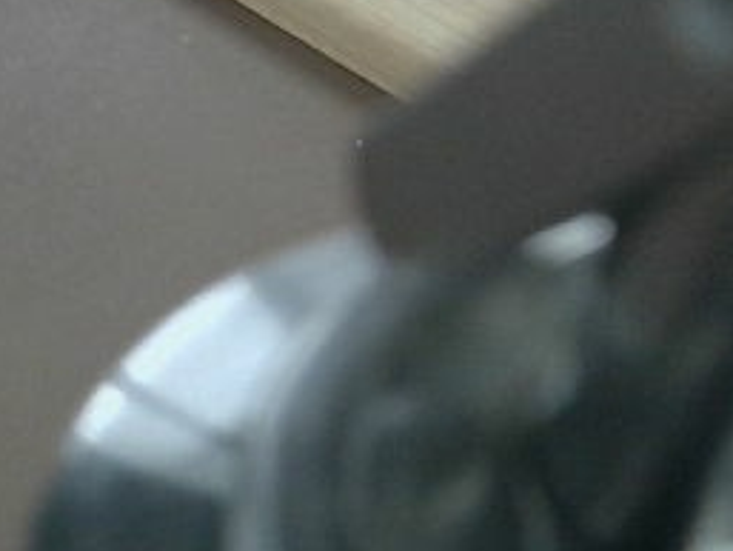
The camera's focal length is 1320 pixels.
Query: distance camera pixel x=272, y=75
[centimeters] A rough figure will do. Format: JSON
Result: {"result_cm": 34}
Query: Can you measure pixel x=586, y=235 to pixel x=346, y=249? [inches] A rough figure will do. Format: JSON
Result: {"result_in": 6}
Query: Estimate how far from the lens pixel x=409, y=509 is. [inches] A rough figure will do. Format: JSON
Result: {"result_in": 6}
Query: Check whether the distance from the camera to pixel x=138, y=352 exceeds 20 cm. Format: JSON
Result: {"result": true}
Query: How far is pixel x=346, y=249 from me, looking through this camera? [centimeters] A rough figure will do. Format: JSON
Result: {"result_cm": 28}
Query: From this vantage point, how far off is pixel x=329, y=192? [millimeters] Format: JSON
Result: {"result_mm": 311}
